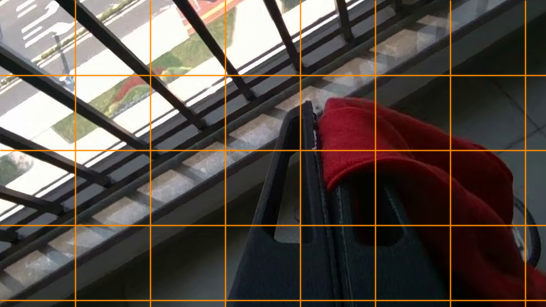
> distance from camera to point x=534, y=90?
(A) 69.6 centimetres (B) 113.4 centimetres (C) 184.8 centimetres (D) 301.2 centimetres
B
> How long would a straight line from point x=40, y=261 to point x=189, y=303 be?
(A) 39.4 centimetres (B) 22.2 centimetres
A
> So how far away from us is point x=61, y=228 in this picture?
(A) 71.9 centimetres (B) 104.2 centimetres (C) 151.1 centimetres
B
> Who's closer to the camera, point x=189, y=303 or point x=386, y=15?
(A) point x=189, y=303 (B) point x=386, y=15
B
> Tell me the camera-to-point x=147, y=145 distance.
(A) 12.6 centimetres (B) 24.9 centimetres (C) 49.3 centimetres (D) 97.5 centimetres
D
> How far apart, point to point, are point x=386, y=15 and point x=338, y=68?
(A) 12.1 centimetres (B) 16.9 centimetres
B
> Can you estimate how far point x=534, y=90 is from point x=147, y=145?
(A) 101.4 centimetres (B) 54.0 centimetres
A
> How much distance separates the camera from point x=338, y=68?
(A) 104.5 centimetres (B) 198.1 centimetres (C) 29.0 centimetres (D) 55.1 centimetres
A
